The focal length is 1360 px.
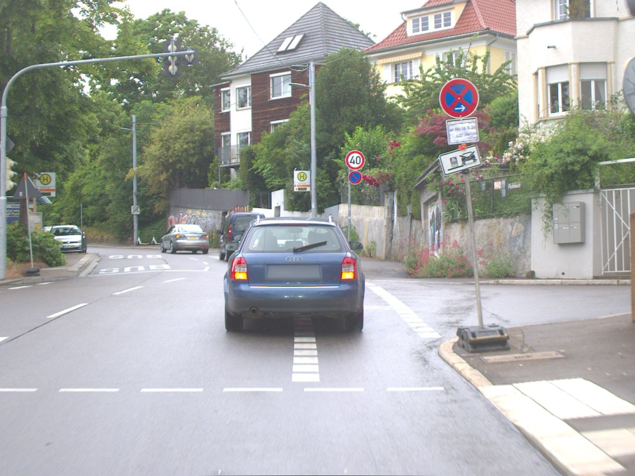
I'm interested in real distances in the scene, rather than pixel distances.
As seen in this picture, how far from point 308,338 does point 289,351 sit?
1164mm

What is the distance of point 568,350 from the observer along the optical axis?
13694mm

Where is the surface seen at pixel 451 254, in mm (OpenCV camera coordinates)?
(3276, 400, 33242)

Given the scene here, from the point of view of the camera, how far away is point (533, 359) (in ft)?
43.0

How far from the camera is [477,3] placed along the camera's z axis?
248ft

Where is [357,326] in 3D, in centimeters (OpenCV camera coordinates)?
(50, 108, 1678)

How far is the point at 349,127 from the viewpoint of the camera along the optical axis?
60233 millimetres

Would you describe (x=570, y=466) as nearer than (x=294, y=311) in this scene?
Yes

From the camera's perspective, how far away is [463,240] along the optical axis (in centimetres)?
3323

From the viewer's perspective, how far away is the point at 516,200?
3261cm

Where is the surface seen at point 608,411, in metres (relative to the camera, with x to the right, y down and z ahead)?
(2.08, 1.23, 9.74)

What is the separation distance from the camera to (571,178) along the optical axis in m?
30.3

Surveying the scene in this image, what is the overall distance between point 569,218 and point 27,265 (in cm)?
1621

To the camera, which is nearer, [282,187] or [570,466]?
[570,466]

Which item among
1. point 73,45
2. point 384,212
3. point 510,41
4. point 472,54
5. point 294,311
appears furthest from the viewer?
point 510,41

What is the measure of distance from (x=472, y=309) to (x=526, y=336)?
188 inches

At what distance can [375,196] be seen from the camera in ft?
174

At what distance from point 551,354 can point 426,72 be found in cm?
5913

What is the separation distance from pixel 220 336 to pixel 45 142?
31807mm

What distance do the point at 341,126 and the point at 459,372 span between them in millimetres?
48610

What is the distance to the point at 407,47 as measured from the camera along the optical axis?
252 ft

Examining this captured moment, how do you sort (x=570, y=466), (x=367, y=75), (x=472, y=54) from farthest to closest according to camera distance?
(x=472, y=54) > (x=367, y=75) > (x=570, y=466)

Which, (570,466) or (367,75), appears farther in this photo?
(367,75)
